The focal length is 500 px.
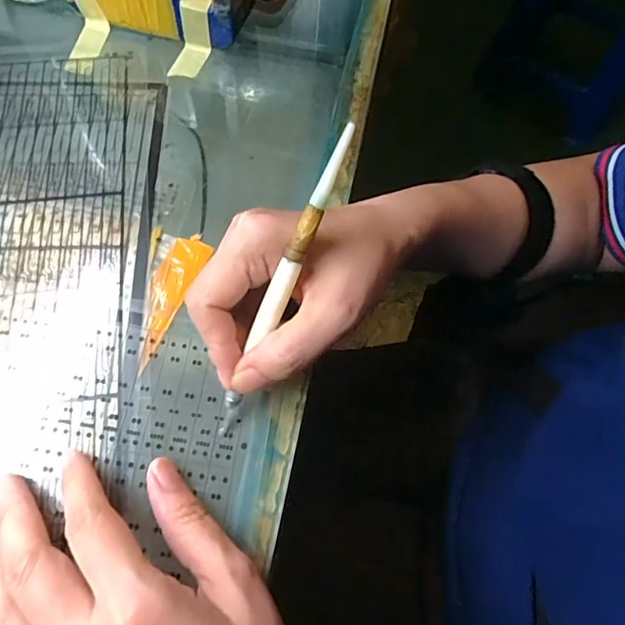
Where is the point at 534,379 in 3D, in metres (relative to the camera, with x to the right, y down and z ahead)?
(0.175, 0.052, 0.412)

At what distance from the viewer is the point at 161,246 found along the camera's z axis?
10.92 inches

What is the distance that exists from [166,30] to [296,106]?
23.5 cm

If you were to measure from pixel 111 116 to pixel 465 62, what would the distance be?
133.4cm

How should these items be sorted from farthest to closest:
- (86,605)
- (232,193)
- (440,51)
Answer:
(440,51) > (232,193) > (86,605)

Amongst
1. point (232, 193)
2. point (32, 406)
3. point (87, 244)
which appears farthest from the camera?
point (232, 193)

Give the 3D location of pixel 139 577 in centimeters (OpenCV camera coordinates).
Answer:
(-6.0, 9.1, 17.6)

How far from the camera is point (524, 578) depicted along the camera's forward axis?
0.379 metres

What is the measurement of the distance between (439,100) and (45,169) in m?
1.407

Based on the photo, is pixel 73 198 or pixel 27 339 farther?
pixel 73 198

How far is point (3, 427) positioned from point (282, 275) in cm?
15.1

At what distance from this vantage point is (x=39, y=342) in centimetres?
24.8

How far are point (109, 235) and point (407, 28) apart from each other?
138.7cm

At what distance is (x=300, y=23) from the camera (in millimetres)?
593

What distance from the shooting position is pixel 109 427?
0.779 ft

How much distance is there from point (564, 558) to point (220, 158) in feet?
1.510

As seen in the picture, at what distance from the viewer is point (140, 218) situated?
11.13 inches

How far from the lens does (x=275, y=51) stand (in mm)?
587

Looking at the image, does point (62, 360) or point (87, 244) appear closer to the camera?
point (62, 360)

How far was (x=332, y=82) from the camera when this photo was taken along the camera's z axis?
0.584 meters

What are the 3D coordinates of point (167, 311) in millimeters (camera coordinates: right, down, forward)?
(-77, -1, 262)

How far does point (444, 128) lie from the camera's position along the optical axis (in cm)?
154.9

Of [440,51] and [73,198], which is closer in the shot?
[73,198]
